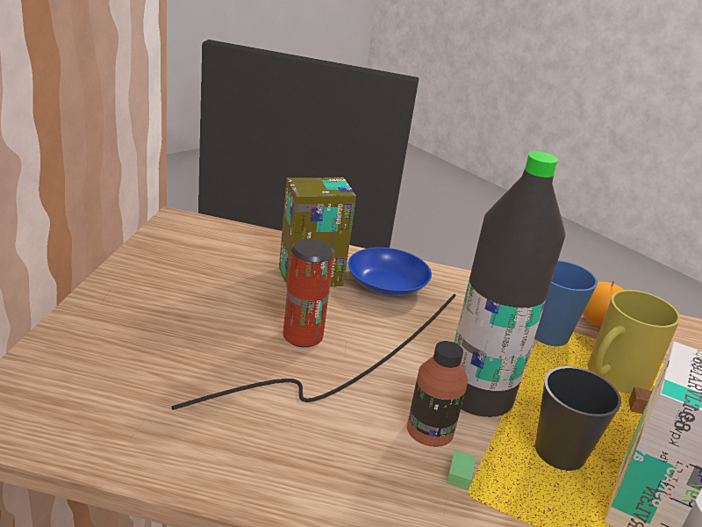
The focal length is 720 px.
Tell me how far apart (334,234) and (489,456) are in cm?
38.0

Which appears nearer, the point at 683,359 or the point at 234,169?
the point at 683,359

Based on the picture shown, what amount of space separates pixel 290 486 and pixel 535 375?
375mm

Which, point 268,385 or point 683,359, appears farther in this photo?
point 268,385

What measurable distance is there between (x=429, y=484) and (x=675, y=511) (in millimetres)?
236

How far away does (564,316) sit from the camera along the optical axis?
97.0 cm

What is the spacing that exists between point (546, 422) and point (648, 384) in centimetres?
22.9

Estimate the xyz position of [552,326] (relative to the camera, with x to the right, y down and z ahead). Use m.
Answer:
(0.274, 0.085, 0.983)

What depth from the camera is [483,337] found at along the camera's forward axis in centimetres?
80.7

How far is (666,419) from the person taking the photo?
658 mm

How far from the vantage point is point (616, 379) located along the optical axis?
0.93 metres

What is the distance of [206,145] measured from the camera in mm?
2804

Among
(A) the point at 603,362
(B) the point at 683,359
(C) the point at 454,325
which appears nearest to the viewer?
(B) the point at 683,359

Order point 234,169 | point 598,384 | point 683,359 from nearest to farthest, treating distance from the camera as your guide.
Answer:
point 683,359 → point 598,384 → point 234,169

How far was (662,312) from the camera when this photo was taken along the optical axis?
94.0cm

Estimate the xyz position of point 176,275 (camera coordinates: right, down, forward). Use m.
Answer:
(-0.250, 0.017, 1.040)

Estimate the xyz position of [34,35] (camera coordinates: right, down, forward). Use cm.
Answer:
(-33.8, -24.3, 77.3)

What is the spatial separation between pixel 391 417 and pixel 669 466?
0.975 feet

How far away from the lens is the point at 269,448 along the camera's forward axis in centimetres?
76.8

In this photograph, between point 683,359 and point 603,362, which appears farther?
point 603,362

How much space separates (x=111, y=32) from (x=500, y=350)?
2.064 ft

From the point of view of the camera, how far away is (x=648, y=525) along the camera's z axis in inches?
27.97

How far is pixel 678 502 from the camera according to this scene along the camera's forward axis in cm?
68.5
